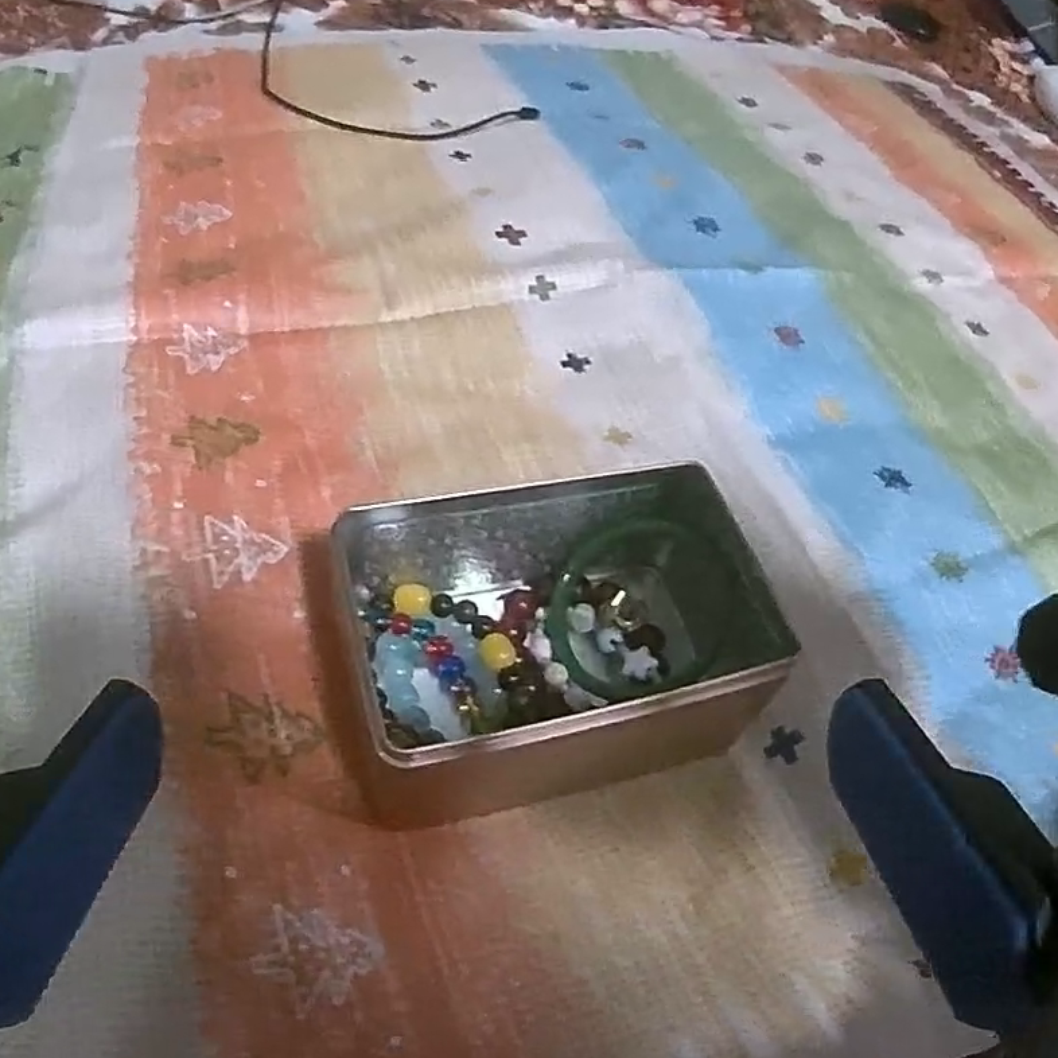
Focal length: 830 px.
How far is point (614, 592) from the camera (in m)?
0.337
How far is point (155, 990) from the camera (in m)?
0.202
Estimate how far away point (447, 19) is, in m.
0.768
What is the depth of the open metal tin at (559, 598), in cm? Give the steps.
Real span ≈ 11.0 cm
Endpoints: (544, 484), (586, 791)
Apparent span = √((586 − 544)² + (791 − 484)²) = 310 px
Depth = focal length × real span / apparent span = 830 × 11.0 / 310 = 29.5 cm
